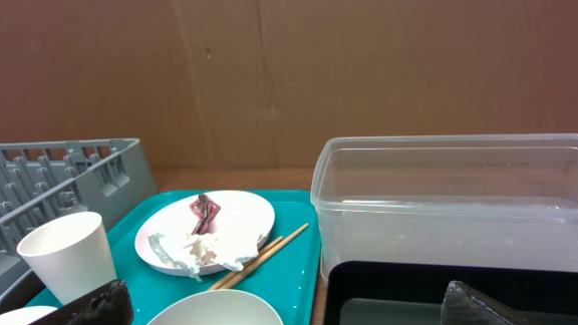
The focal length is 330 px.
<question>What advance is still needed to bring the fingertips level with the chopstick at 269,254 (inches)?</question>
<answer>approx. 10.0 inches</answer>
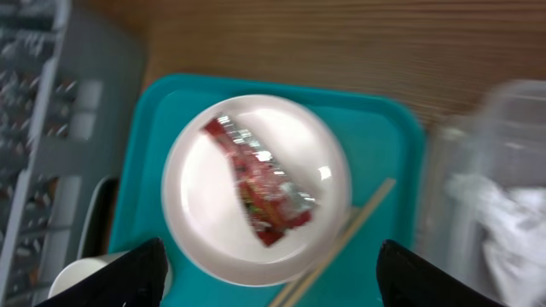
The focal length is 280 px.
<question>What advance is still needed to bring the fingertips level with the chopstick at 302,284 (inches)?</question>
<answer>approx. 4.9 inches</answer>
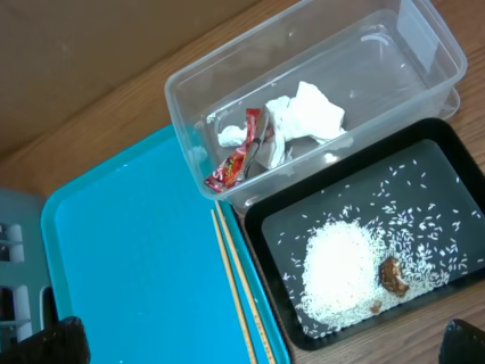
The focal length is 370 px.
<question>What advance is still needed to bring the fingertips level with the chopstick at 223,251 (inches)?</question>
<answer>approx. 14.0 inches</answer>
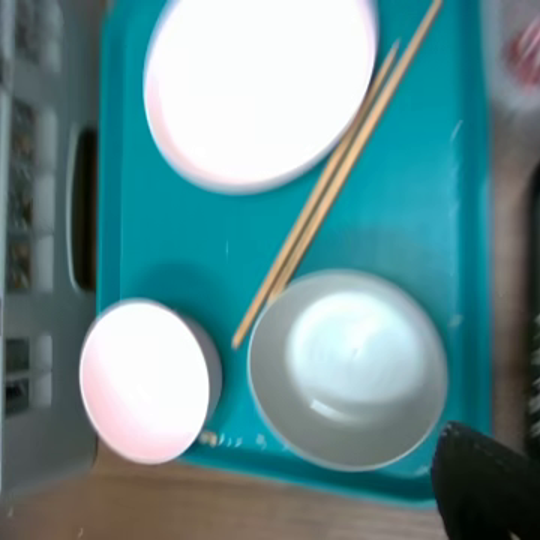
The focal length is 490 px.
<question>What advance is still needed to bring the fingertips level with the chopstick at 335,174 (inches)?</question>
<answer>approx. 10.8 inches</answer>
